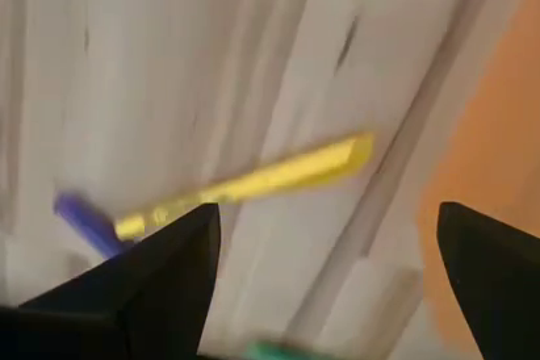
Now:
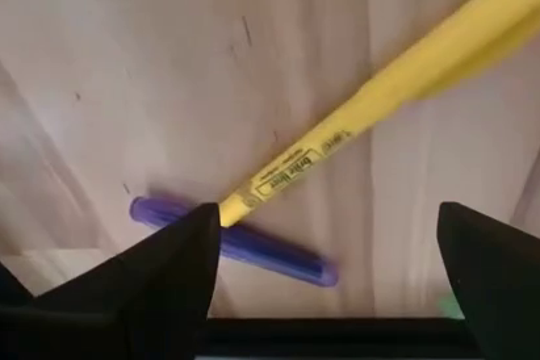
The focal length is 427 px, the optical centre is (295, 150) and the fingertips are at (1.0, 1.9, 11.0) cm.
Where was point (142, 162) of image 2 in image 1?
[80, 169]
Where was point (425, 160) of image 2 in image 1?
[267, 235]
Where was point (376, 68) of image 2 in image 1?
[260, 165]
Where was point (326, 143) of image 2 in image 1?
[215, 198]
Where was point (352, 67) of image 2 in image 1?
[247, 158]
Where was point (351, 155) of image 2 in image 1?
[225, 214]
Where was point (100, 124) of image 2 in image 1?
[67, 132]
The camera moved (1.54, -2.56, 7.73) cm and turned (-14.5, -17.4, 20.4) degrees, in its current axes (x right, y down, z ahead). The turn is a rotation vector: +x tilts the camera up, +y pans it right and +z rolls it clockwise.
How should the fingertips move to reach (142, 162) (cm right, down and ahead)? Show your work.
In image 1: (80, 169)
Lens distortion: small
With the camera's turn undone = (80, 169) rotated by (14.5, 17.4, -20.4) degrees = (222, 111)
Parallax in x = 222 − 142 = 80 px
Pixels from centre = 222 − 295 = -73 px
Depth = (focal length × move right − pixels from centre × move ahead) ÷ parallax = (427 × 1.54 − (-73) × 7.73) ÷ 80 = (657.58 − (-564.29)) ÷ 80 = 1221.87 ÷ 80 = 15.3 cm
Right of the camera = (x − centre x) × depth ÷ focal length = (142 − 295) × 15.3 ÷ 427 = -5.5 cm
Down from the camera = (y − centre y) × depth ÷ focal length = (162 − 150) × 15.3 ÷ 427 = 0.4 cm
Offset = (right, down, depth) − fingertips = (-5.5, 0.4, 15.3) − (1.0, 1.9, 11.0) = (-6.5, -1.5, 4.3) cm
Between the fingers? no
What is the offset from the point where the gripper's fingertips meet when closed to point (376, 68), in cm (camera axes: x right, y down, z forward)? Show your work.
In image 1: (260, 165)
Lens distortion: small
With the camera's turn undone = (260, 165) rotated by (14.5, 17.4, -20.4) degrees = (378, 44)
Parallax in y = 44 − 68 = -24 px
Pixels from centre = 44 − 150 = -106 px
Depth = (focal length × move down − pixels from centre × move ahead) ÷ parallax = (427 × (-2.56) − (-106) × 7.73) ÷ (-24) = (-1093.12 − (-819.38)) ÷ (-24) = -273.74 ÷ (-24) = 11.4 cm
Right of the camera = (x − centre x) × depth ÷ focal length = (376 − 295) × 11.4 ÷ 427 = 2.2 cm
Down from the camera = (y − centre y) × depth ÷ focal length = (68 − 150) × 11.4 ÷ 427 = -2.2 cm
Offset = (right, down, depth) − fingertips = (2.2, -2.2, 11.4) − (1.0, 1.9, 11.0) = (1.2, -4.1, 0.4) cm
Between the fingers? no
